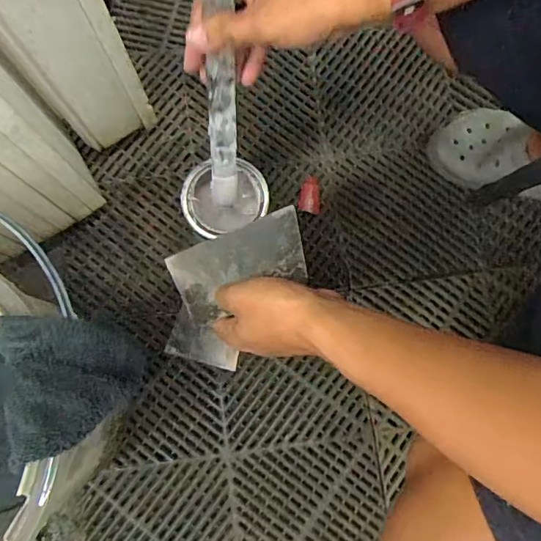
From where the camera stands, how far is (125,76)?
55.4cm

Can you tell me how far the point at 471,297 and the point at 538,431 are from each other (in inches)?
18.63

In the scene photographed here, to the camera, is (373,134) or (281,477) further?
(373,134)

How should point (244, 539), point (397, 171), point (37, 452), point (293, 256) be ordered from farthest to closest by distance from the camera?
1. point (397, 171)
2. point (244, 539)
3. point (293, 256)
4. point (37, 452)

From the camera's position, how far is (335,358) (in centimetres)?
33.7

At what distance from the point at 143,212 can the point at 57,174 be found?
17.7 centimetres

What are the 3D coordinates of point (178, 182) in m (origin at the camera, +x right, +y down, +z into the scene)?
(-0.136, -0.130, 0.709)

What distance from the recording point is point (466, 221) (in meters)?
0.715

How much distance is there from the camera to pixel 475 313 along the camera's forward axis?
69.6cm

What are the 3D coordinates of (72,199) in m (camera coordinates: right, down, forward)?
(-0.245, -0.087, 0.594)

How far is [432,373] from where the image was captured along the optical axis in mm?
292

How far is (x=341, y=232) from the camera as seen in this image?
0.705 m

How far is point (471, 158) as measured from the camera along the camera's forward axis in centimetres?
67.6

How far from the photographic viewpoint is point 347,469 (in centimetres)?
64.5

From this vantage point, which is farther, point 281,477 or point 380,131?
point 380,131

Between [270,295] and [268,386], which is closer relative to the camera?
[270,295]

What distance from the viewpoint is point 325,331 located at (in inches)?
13.40

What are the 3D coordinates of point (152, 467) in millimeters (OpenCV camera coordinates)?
(-158, 264, 645)

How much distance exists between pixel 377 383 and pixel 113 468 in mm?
466

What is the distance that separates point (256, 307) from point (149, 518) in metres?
0.423

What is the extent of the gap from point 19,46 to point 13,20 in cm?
2.5

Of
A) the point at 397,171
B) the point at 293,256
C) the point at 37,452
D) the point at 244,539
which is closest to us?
the point at 37,452

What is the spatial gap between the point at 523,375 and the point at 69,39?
48.9 centimetres
